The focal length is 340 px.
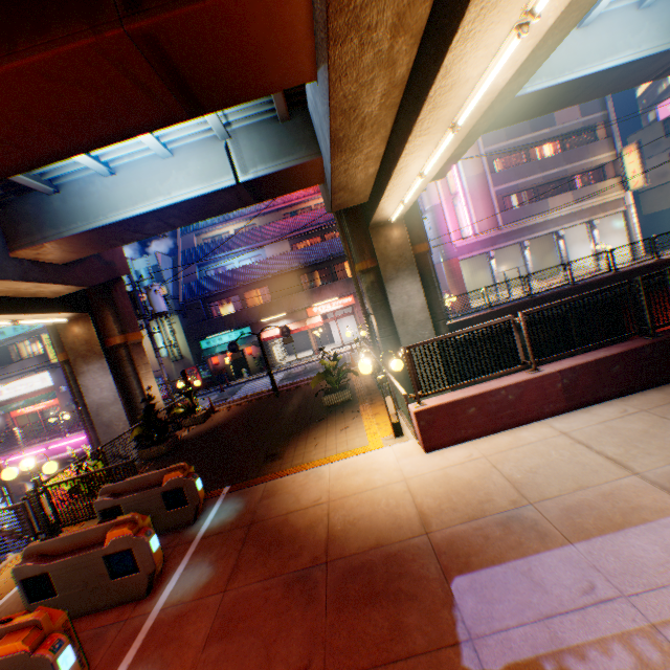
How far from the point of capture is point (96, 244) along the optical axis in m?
11.1

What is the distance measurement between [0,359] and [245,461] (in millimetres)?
32863

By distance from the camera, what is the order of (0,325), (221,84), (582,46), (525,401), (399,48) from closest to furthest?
(399,48), (221,84), (525,401), (582,46), (0,325)

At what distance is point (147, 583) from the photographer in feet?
16.9

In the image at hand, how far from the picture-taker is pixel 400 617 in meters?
3.66

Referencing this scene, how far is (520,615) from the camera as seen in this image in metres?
3.32

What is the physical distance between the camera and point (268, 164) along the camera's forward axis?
9.73 meters

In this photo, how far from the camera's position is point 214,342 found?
2816 centimetres

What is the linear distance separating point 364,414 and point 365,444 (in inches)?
83.8

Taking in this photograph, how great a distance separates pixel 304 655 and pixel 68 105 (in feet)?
26.8

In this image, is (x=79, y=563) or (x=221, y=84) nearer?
(x=79, y=563)

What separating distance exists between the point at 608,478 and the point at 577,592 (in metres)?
2.05

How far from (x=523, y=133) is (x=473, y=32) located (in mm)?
28675

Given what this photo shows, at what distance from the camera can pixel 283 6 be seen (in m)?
4.69

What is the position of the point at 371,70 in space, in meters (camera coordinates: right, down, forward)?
(0.57, -4.15, 5.27)

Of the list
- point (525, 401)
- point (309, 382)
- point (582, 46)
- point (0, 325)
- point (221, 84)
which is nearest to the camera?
point (221, 84)

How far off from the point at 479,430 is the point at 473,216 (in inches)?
964

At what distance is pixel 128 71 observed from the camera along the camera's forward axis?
4980 mm

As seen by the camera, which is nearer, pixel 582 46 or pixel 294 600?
pixel 294 600

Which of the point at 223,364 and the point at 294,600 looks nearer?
the point at 294,600

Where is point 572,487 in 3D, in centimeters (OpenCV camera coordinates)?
(339, 218, 479)

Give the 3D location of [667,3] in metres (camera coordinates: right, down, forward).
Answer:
(9.33, -9.30, 9.41)

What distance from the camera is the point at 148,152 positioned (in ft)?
31.7
